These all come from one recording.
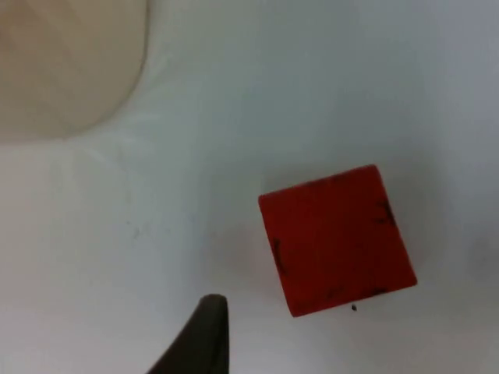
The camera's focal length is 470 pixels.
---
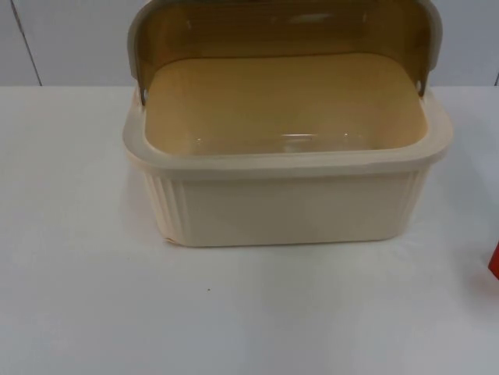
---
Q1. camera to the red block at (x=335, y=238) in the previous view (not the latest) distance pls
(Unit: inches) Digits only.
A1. 7.2

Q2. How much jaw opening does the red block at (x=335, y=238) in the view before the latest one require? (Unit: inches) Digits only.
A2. 1.9

